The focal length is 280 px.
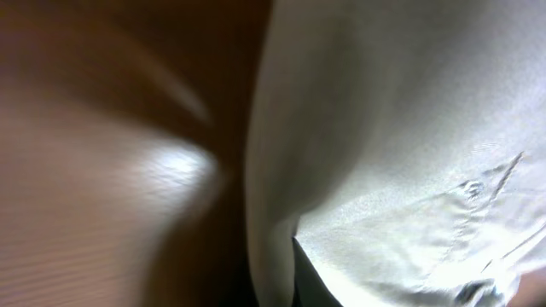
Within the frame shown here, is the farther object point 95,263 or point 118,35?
point 95,263

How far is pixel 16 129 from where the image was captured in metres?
0.08

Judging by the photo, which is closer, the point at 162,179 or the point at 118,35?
the point at 118,35

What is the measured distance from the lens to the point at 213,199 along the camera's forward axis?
11.1 cm

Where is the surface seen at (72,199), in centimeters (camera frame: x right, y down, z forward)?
(-7.2, 1.6, 9.7)

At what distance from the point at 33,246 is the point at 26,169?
0.03m

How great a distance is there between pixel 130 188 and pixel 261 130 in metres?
0.05

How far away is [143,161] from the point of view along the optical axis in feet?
0.32

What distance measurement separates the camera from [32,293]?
0.11m

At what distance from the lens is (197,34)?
81mm

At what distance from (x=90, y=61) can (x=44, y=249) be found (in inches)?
3.01

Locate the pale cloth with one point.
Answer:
(384, 145)

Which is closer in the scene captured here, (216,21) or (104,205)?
(216,21)

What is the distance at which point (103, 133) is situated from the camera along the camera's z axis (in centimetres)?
8.8

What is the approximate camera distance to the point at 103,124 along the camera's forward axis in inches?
3.43

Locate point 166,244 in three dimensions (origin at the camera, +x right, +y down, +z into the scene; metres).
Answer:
(-0.046, 0.038, 0.118)

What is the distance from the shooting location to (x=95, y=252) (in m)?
0.11

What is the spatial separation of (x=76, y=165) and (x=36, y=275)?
2.18 inches
